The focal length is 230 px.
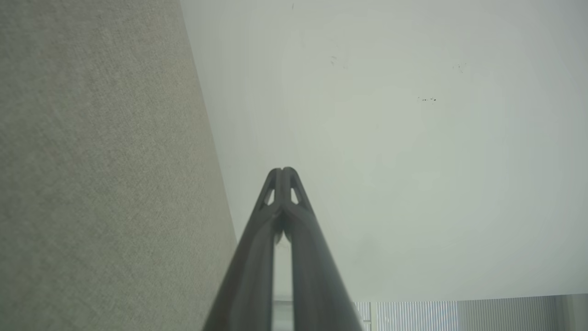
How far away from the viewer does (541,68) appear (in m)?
0.487

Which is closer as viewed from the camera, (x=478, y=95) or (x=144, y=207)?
(x=144, y=207)

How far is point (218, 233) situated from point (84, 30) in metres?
0.313

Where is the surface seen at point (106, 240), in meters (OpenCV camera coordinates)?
(-0.135, 0.059, 0.159)

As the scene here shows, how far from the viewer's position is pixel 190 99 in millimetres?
293

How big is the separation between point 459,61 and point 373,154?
11.59 inches

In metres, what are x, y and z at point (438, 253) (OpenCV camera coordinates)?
(0.577, 0.371, 0.876)

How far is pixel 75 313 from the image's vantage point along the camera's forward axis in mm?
135

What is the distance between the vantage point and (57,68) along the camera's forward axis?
0.124m

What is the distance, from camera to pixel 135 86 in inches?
7.41

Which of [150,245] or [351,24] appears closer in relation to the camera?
[150,245]

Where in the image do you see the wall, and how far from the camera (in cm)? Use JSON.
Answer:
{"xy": [413, 138], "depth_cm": 61.0}

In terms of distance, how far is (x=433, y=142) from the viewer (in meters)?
0.615

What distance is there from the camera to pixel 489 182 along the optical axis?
68.4 centimetres

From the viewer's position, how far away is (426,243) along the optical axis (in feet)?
2.800

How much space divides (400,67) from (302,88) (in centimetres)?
22.9

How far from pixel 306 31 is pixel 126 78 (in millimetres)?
395

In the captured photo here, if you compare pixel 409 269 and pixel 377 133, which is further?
pixel 409 269
